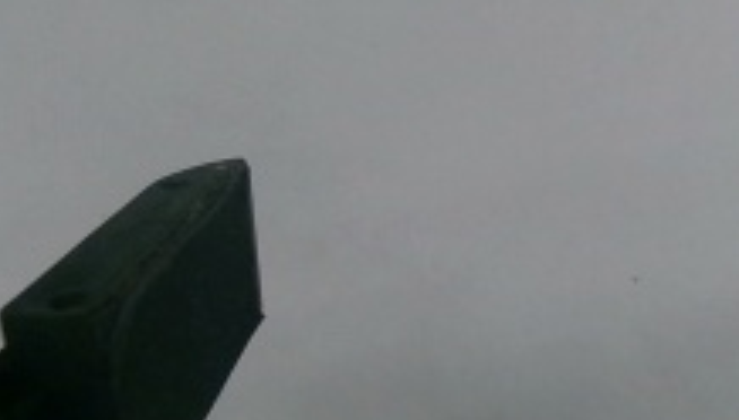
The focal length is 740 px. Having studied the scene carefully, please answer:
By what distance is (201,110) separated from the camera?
226 millimetres

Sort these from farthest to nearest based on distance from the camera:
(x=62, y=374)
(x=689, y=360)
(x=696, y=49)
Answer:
(x=696, y=49) > (x=689, y=360) > (x=62, y=374)

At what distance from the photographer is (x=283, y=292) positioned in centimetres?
18.1

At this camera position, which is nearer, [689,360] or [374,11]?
[689,360]

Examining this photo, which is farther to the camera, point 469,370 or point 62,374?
point 469,370

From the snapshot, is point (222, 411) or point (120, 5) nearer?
point (222, 411)

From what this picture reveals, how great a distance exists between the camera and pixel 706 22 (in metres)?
0.224

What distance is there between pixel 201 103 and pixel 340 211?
0.207 feet

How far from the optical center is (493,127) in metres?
0.207

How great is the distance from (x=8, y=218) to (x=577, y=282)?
14.7cm

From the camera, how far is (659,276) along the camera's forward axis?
0.170 metres

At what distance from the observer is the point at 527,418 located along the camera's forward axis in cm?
15.4

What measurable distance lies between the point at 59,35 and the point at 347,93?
10.4cm

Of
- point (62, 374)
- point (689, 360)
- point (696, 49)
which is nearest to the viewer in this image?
point (62, 374)

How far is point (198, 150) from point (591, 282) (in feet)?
0.378

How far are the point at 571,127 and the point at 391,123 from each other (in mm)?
52

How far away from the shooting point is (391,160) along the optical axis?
203 mm

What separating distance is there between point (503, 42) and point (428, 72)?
0.090 ft

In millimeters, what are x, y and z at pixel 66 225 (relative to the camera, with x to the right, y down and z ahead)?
(-77, 3, 203)

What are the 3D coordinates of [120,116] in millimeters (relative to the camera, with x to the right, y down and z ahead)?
(-72, -28, 227)

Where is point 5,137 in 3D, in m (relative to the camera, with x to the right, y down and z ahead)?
(-0.103, -0.022, 0.226)

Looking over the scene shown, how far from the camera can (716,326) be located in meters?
0.160

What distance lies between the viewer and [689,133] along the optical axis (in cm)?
19.6
